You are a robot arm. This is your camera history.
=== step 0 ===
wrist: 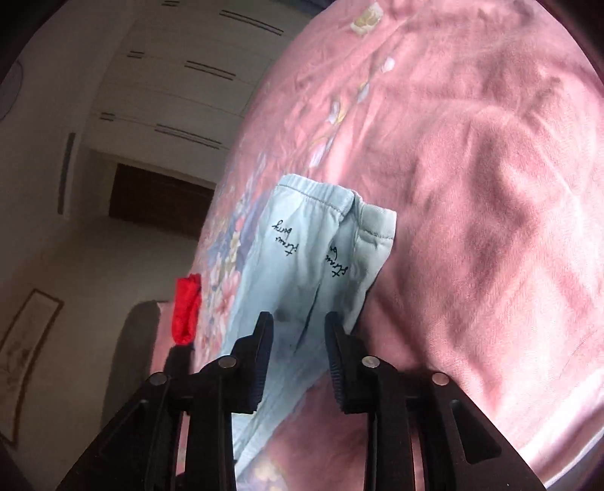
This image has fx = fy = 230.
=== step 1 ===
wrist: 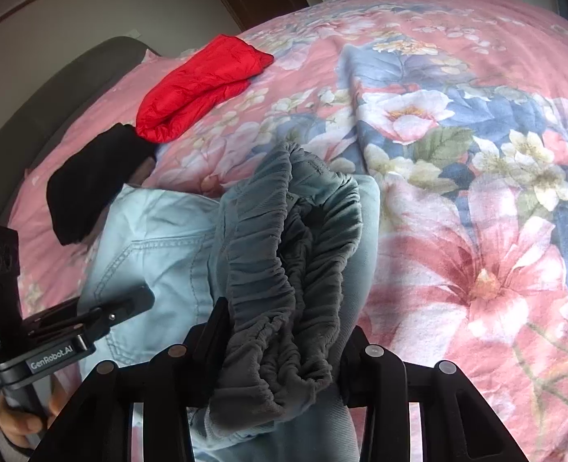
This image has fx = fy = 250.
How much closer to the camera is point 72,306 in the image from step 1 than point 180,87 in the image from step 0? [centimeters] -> 152 cm
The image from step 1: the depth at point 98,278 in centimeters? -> Approx. 17 cm
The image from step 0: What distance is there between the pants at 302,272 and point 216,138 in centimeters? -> Approx. 250 cm
